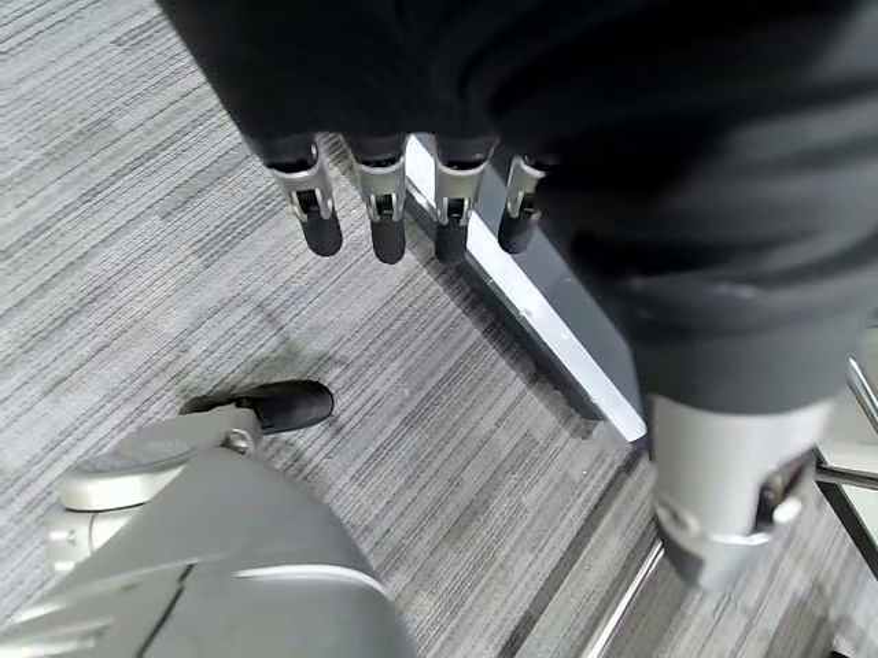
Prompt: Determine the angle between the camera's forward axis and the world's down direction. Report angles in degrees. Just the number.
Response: 22

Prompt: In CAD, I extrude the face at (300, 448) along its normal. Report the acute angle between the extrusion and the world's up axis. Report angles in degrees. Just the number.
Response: 0

